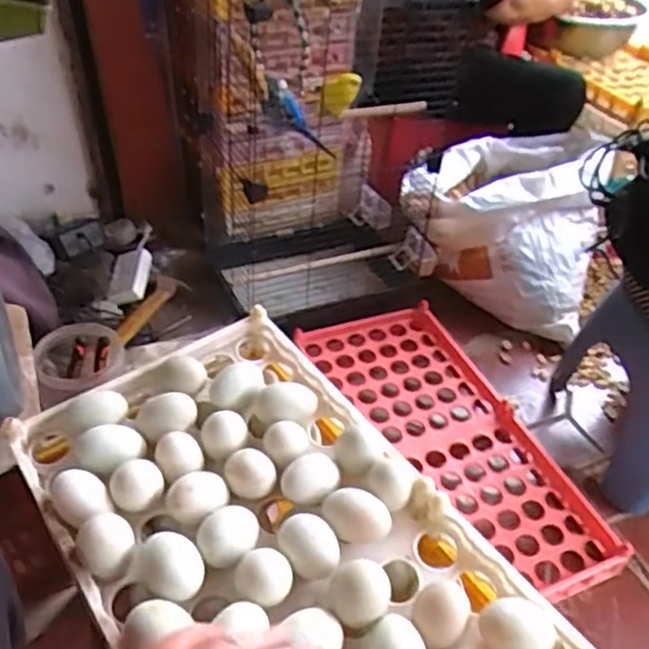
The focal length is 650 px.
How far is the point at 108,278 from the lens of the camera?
129.7cm

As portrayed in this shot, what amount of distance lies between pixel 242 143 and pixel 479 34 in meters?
0.683

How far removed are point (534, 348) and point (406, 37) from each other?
0.696 metres

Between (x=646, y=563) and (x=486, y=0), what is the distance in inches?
43.63

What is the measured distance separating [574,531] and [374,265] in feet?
1.976

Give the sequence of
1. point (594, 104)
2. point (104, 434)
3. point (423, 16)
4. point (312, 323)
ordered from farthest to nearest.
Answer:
point (594, 104), point (312, 323), point (423, 16), point (104, 434)

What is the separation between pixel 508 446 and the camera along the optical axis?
3.700 feet

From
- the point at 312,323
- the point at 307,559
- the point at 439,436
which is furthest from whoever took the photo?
the point at 312,323

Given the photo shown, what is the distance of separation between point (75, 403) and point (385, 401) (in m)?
0.646

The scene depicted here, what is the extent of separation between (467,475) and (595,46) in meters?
1.216

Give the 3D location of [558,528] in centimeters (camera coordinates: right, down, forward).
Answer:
(36.1, 31.4, 100.7)

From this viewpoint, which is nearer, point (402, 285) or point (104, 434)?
point (104, 434)

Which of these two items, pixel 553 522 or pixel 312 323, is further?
pixel 312 323

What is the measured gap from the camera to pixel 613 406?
1.254m

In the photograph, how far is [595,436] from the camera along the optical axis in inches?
47.49

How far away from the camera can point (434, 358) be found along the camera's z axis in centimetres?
127.4

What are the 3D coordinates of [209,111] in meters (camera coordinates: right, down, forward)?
(-0.212, -0.393, 1.206)

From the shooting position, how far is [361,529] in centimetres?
56.0

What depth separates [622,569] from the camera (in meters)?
0.984

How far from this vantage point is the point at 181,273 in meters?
1.355

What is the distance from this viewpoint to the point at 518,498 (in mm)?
1046

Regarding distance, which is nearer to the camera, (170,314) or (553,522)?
(553,522)

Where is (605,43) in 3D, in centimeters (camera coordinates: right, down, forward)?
(72.3, -72.3, 167.8)
